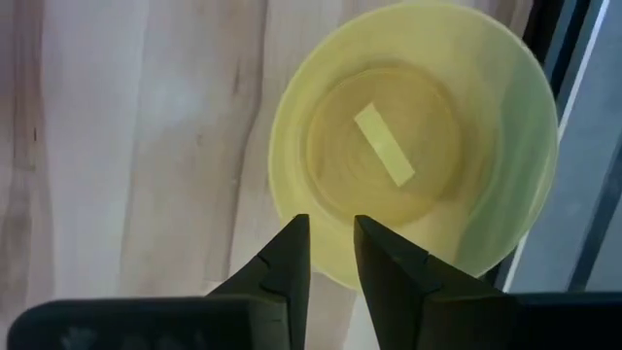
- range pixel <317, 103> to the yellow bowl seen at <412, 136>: 42 mm
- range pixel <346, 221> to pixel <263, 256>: 68 mm
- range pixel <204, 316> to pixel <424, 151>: 117 mm
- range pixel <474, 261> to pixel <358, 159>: 62 mm
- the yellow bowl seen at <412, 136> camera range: 131 mm
